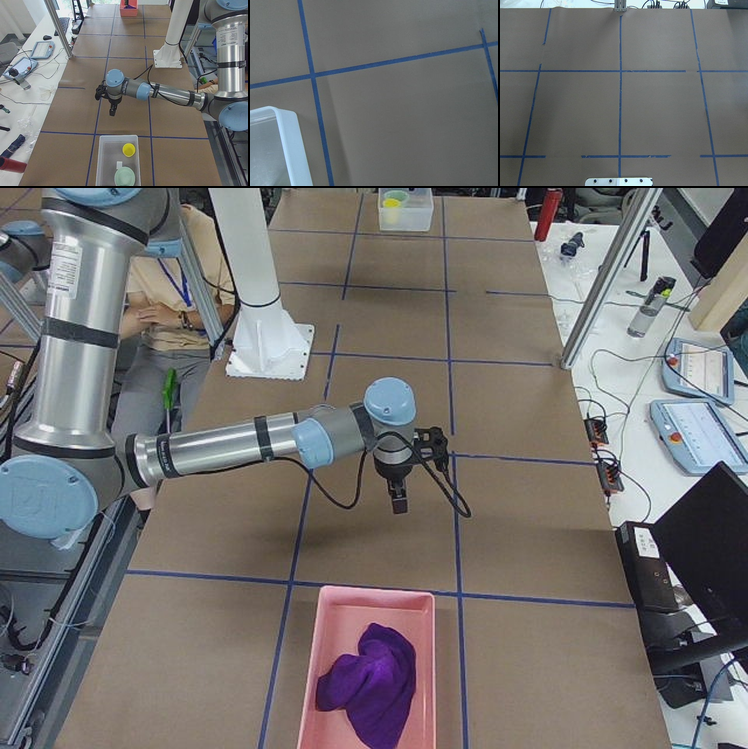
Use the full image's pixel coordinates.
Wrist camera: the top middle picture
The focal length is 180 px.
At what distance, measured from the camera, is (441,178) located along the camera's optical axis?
1.276 ft

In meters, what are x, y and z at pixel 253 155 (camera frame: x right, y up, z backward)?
(-0.249, -0.127, -0.369)

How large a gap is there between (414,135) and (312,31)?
1.047 feet

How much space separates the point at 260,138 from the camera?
1.223ft

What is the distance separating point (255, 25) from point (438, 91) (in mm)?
427

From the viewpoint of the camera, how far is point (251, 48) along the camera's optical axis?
0.385m

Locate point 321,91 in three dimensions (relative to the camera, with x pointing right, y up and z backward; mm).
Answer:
(-112, 5, -388)

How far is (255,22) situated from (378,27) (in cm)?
26.7

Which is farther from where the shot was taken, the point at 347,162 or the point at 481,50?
the point at 481,50

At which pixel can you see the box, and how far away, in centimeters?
(289,143), 30.1 centimeters

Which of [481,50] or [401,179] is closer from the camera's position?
[401,179]

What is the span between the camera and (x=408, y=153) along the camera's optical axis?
1.275 feet

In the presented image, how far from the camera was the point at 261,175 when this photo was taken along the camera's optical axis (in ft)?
1.205

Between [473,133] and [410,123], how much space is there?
5.66 inches

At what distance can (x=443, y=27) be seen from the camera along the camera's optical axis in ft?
1.358

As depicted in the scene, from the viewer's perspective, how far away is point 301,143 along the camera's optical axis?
0.368 meters

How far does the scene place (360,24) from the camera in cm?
40.4
